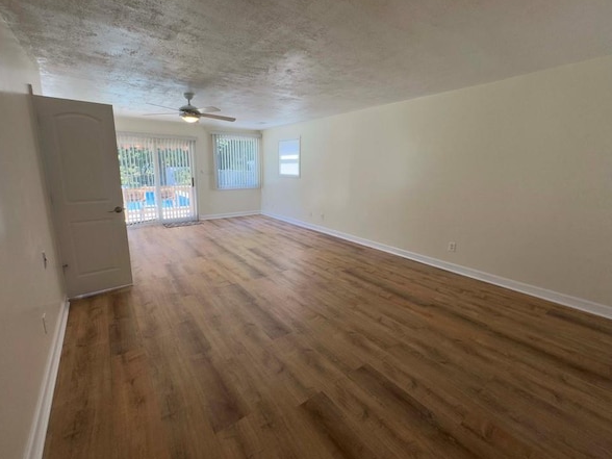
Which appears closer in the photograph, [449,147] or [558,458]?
[558,458]

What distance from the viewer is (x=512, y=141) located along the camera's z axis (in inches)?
122

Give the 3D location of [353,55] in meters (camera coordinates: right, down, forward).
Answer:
(0.42, -1.57, 2.39)

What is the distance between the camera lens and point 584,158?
8.82 feet

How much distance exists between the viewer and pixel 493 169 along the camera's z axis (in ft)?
10.8

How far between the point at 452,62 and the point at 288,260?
121 inches

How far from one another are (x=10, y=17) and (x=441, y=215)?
15.2 ft

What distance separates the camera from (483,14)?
178cm

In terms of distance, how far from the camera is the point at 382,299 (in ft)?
9.87

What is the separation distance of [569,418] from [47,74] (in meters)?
5.39

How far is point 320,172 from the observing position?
5.74 metres

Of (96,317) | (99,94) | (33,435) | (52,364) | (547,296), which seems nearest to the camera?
(33,435)

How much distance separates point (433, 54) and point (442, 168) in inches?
67.2

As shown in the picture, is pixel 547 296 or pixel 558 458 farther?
pixel 547 296

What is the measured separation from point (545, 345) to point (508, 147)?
209 cm

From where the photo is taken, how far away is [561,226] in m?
2.90

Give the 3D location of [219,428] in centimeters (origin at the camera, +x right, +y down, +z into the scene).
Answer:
(-48, 109, 150)

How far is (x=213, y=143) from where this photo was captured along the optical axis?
671cm

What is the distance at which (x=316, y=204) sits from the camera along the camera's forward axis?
5969 mm

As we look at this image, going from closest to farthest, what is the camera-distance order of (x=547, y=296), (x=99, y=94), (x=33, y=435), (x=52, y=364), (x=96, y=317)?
(x=33, y=435), (x=52, y=364), (x=96, y=317), (x=547, y=296), (x=99, y=94)

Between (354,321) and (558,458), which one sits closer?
(558,458)

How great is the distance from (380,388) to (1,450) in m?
1.84

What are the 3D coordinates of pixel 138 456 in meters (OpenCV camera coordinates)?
(-0.83, 1.12, 1.33)
